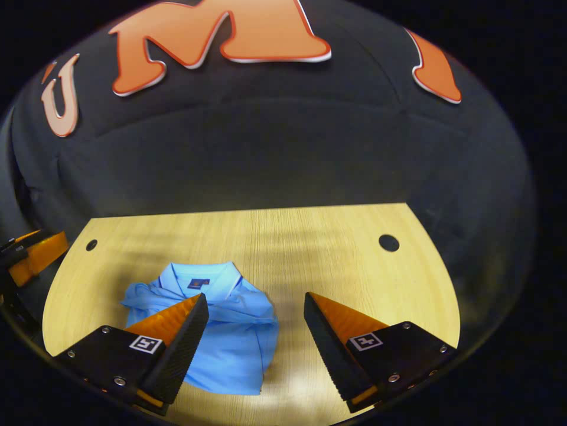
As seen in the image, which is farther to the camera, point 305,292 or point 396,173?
point 396,173

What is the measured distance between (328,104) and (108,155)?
0.463 metres

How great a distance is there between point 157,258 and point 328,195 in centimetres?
44.0

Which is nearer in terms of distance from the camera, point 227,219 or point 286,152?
point 286,152

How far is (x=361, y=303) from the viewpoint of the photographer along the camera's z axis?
0.267 meters

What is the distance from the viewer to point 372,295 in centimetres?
27.7

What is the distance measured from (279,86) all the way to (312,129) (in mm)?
101

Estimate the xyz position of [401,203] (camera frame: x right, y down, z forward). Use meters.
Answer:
(0.360, -0.035, 0.493)

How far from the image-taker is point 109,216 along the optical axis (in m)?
0.451

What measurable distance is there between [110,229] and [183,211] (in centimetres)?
29.3

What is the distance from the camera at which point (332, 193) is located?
0.453m

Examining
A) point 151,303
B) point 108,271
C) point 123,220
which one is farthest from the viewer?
point 123,220

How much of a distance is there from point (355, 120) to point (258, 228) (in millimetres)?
328

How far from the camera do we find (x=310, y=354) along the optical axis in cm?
19.9

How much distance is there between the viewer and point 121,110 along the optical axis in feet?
0.636

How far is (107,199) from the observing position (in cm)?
38.9

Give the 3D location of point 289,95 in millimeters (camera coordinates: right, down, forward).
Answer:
(18, -202, 238)

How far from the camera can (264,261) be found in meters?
0.351

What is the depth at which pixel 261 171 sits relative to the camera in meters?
0.384

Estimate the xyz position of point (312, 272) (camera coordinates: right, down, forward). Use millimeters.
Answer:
(56, 121, 327)

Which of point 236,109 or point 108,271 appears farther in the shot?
point 108,271

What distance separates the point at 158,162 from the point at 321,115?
1.091 feet

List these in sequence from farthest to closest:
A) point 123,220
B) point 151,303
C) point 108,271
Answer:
point 123,220, point 108,271, point 151,303
